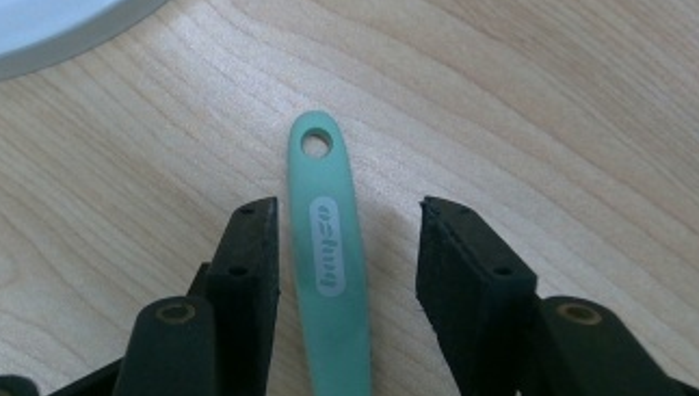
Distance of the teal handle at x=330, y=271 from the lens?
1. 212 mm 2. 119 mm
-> 2.
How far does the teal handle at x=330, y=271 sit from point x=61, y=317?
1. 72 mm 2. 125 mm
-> 1.
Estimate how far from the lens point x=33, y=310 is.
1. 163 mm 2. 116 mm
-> 2.
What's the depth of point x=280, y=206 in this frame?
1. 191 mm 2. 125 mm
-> 2.
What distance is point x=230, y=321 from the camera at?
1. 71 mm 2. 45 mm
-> 1.
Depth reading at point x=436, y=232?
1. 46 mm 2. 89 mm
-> 2.
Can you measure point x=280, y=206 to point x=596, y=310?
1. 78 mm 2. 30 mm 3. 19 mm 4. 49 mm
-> 1.
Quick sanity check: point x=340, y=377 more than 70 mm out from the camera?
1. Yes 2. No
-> 1.
